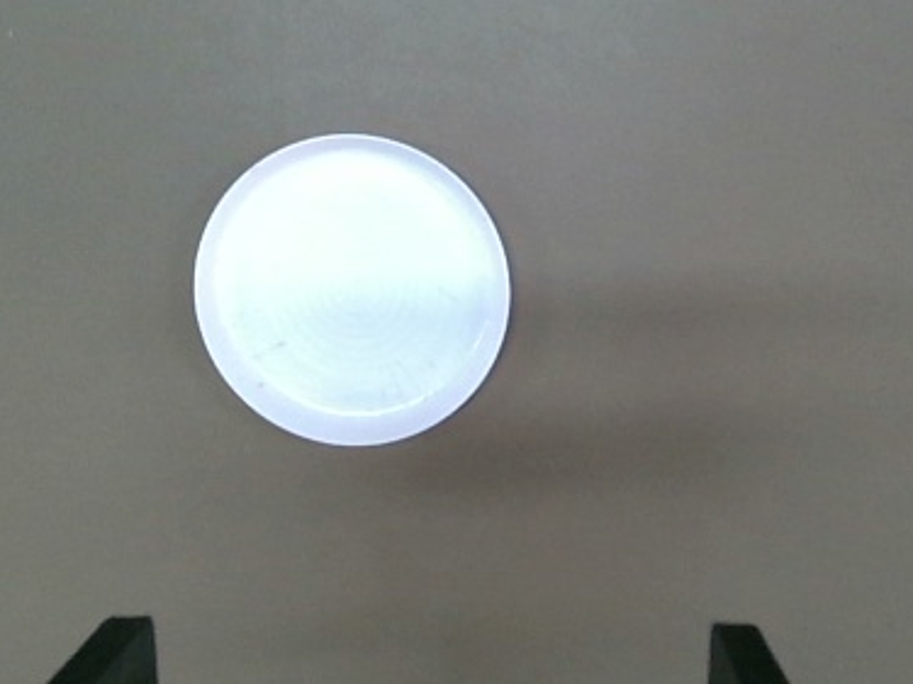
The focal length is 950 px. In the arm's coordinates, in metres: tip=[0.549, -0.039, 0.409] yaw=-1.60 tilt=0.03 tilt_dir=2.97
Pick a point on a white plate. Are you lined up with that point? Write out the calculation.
White plate: at (354, 290)
Spot straight below the gripper: (480, 309)
Gap right in the image: about -0.075 m
Gap up in the image: about 0.011 m
Image right, in the arm's axes = (cos(yaw), sin(yaw)) = (cos(-1.60), sin(-1.60)) = (-0.029, -1.000)
Image up, in the arm's axes = (-sin(yaw), cos(yaw)) = (1.000, -0.029)
Move = gap right * image right + gap up * image up = -0.075 * (-0.029, -1.000) + 0.011 * (1.000, -0.029) = (0.013, 0.075) m
Target = tip + move = (0.549, -0.039) + (0.013, 0.075) = (0.562, 0.036) m
Distance to move = sqrt(0.013^2 + 0.075^2) = 0.076 m
Lined up (within 0.02 m)? 0.076 >= 0.02, so no
